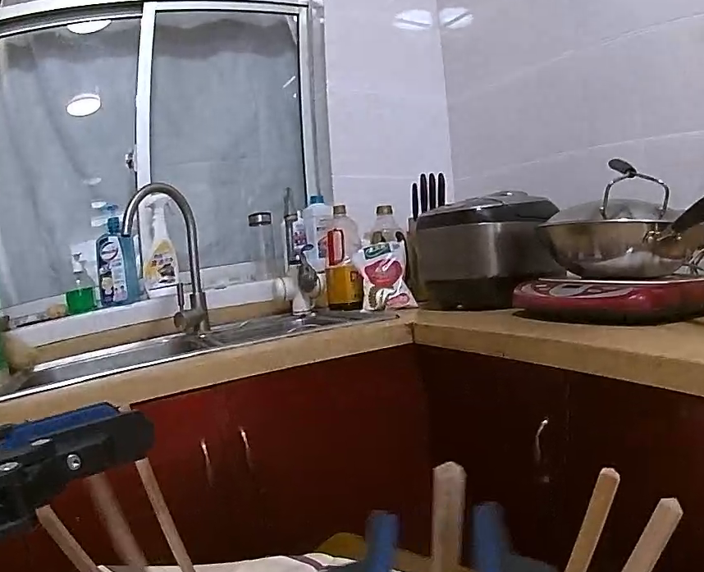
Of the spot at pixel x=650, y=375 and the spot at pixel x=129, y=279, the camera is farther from the spot at pixel x=129, y=279.
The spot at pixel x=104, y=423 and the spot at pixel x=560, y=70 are 1.41 m apart.
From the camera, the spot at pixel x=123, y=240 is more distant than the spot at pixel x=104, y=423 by 1.06 m.
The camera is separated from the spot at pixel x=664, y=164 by 0.98 m.
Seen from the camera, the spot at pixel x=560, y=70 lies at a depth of 1.23 m.
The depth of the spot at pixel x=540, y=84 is 1.31 m.
